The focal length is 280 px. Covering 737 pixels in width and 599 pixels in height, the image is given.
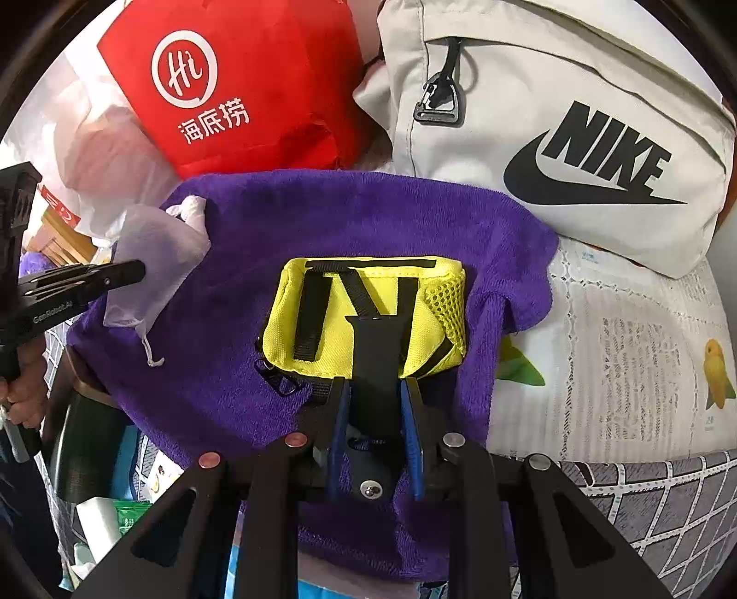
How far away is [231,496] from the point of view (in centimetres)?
6.1

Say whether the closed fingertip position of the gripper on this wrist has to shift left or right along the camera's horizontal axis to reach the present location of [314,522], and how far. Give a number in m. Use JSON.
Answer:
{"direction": "left", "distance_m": 0.027}

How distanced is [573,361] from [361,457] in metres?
0.127

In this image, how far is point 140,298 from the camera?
0.590 ft

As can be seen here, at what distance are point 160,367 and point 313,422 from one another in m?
0.162

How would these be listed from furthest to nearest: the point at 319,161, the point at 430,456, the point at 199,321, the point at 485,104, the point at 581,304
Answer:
the point at 319,161 > the point at 199,321 > the point at 581,304 > the point at 485,104 > the point at 430,456

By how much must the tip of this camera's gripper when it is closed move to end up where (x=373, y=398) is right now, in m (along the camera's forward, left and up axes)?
(-0.009, 0.002, 0.000)

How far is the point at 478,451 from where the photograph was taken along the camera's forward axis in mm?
72

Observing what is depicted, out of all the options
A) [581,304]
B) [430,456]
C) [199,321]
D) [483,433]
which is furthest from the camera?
[199,321]

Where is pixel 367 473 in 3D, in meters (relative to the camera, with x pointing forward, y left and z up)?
(0.109, 0.003, -0.069)

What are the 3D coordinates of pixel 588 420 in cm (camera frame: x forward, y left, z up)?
(11.6, -11.9, -5.9)

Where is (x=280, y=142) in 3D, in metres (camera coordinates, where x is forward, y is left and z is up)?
(0.201, 0.080, 0.146)

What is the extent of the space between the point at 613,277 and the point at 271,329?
227 mm

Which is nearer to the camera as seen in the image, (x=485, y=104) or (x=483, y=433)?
(x=483, y=433)

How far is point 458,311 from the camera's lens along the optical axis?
0.133 meters

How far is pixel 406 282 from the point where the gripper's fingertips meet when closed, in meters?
0.058

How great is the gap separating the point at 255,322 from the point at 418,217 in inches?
4.87

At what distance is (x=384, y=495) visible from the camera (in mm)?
105

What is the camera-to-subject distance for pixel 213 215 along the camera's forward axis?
0.227 metres

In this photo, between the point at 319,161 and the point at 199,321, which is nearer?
the point at 199,321

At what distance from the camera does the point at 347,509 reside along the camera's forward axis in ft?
0.349

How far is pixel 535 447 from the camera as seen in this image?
117 mm

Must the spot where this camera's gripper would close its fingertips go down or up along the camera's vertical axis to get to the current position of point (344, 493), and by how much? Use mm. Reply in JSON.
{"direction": "down", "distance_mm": 50}

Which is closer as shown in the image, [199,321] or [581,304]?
[581,304]

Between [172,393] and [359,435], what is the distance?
14.0cm

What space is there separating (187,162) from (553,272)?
366mm

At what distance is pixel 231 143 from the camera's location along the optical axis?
20.4 centimetres
